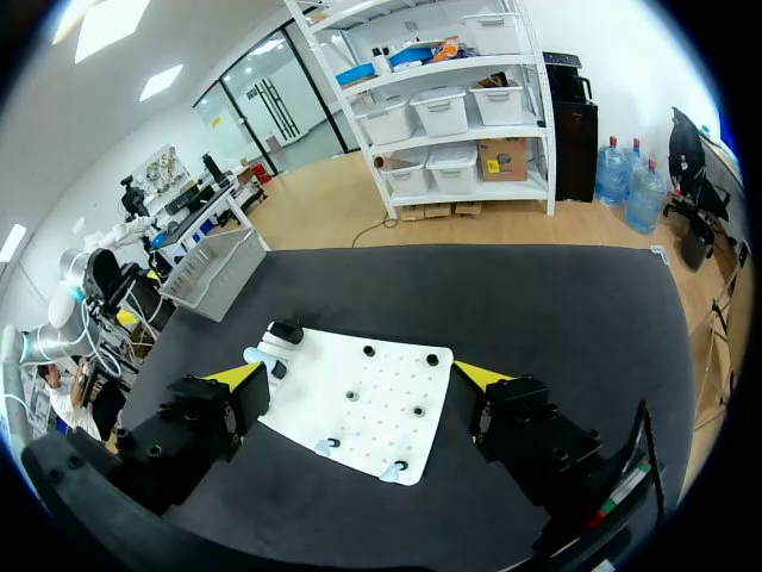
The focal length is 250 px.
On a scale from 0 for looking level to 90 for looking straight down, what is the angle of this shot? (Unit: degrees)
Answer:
About 45 deg.
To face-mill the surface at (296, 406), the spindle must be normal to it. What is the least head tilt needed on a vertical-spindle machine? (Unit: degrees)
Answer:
About 1 deg.
